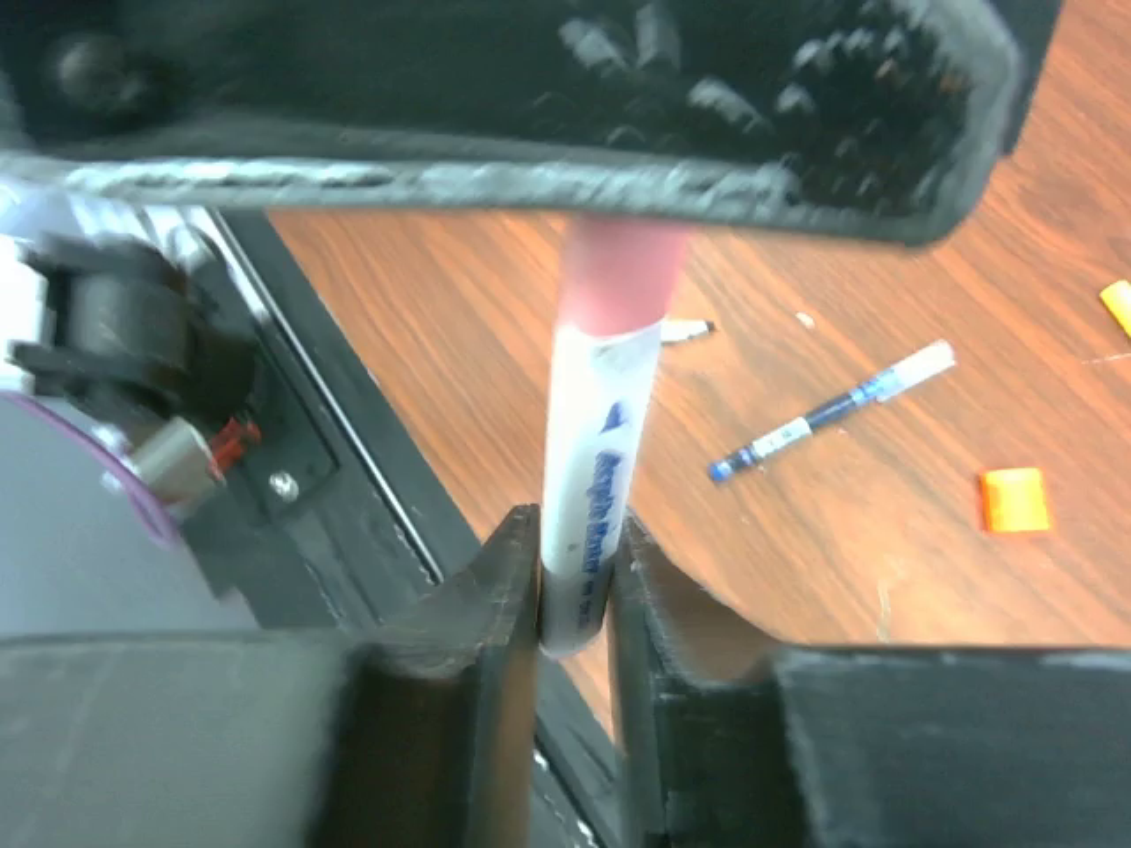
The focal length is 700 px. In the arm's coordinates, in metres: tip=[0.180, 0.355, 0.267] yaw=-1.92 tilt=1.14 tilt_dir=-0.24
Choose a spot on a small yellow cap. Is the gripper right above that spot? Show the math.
Small yellow cap: at (1011, 493)
Where the gripper would land: (680, 576)
Offset right in the image ≈ 0.165 m
Offset up in the image ≈ 0.037 m
Image right, in the arm's axes = (cos(yaw), sin(yaw)) = (cos(-1.92), sin(-1.92)) = (-0.342, -0.940)
Image up, in the arm's axes = (-sin(yaw), cos(yaw)) = (0.940, -0.342)
Move = offset right × image right + offset up × image up = 0.165 × (-0.342, -0.940) + 0.037 × (0.940, -0.342) = (-0.022, -0.168) m
New position = tip + move = (0.180, 0.355) + (-0.022, -0.168) = (0.158, 0.187) m
Distance to move = √((-0.022)² + (-0.168)²) = 0.169 m
Lined up (within 0.02 m)? 0.169 ≥ 0.02, so no
